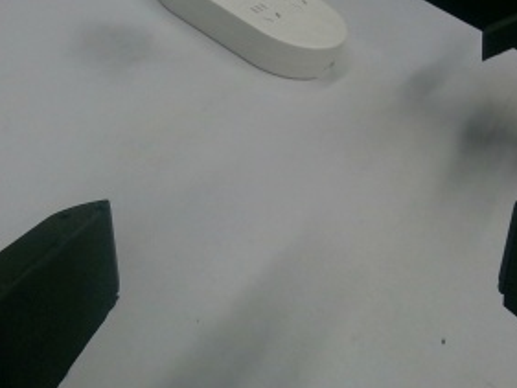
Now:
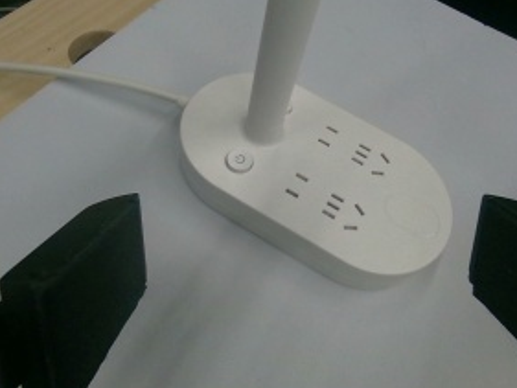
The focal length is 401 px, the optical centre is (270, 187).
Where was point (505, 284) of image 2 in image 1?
on the gripper
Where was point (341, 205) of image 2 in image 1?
[265, 9]
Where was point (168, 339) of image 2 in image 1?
[119, 59]
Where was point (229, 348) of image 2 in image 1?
[164, 74]
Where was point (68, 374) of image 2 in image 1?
on the gripper
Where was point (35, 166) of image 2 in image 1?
out of view
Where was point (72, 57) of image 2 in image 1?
out of view
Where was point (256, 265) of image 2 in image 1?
[197, 45]
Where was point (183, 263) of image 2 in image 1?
[142, 30]
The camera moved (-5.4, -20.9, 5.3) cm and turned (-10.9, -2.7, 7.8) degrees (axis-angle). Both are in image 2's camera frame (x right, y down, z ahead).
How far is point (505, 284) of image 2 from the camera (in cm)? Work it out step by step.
In image 1: it moves with the camera, so can't triangulate
Estimated depth ≈ 8.5 cm
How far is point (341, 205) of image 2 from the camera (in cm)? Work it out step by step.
In image 1: (265, 9)
Lens distortion: small
Without the rotation = (265, 9) rotated by (10.9, 2.7, -7.8) degrees = (252, -90)
Shift in y = -90 - 205 = -295 px
Pixels from centre = -90 - 187 = -277 px
Depth = (focal length * move down - pixels from centre * move ahead) / shift = (401 * (-20.9) - (-277) * 5.3) / (-295) = (-8380.9 - (-1468.1)) / (-295) = -6912.8 / (-295) = 23.4 cm
